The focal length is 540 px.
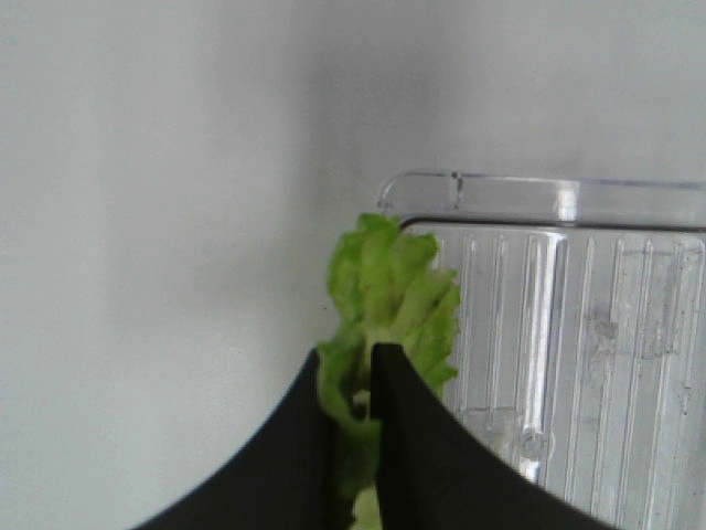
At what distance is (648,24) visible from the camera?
0.189 metres

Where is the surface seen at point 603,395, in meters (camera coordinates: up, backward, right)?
(-0.057, -0.204, 0.094)

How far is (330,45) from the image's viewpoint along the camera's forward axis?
7.00 inches

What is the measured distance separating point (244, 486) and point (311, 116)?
13.3 centimetres

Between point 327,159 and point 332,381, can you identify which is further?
point 327,159

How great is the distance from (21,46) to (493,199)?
0.159 metres

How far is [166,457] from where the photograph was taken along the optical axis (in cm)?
18.9

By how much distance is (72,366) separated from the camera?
18.2 centimetres

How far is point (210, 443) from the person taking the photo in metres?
0.190

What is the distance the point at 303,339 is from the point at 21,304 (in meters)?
0.092

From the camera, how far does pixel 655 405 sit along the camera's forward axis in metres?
0.207

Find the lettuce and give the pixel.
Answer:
(385, 297)

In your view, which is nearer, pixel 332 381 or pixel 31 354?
pixel 332 381

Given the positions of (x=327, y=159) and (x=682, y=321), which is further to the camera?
(x=682, y=321)

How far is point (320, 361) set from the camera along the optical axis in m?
0.107

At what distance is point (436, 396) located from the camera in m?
0.094

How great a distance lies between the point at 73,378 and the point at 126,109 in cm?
9.0

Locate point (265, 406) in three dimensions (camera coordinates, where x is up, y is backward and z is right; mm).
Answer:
(-58, -191, -30)
